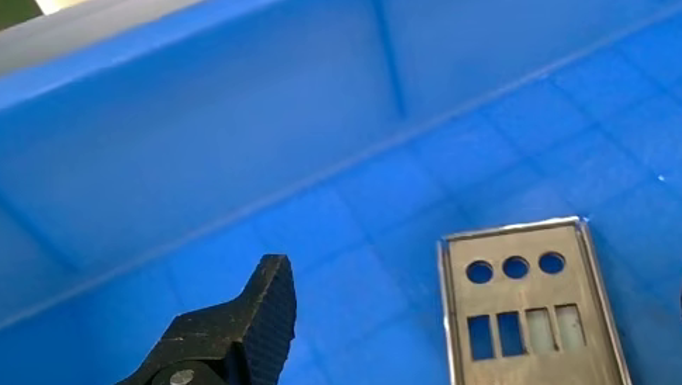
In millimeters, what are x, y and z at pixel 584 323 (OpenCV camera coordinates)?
(92, 50, 220)

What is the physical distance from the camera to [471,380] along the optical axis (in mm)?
218

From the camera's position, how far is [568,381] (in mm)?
207

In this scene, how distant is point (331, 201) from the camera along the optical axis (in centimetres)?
30.0

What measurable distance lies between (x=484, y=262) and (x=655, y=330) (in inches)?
2.88

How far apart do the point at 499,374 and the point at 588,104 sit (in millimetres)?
156

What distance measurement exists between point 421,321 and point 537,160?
101 millimetres

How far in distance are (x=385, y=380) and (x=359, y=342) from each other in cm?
2.0

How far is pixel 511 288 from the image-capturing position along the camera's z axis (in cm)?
23.9

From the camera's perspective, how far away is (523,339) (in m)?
0.22

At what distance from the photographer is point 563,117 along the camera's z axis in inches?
11.77

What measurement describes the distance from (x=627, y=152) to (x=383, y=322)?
0.462 ft

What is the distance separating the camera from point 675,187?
0.829 feet

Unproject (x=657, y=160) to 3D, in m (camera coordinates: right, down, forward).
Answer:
(0.146, -0.015, 0.266)

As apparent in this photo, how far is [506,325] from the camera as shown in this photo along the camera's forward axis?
22.9cm

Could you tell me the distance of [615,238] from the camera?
244 mm

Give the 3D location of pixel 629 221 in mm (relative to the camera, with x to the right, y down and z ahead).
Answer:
(124, 12, 248)

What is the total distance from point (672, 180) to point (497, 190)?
0.261 ft
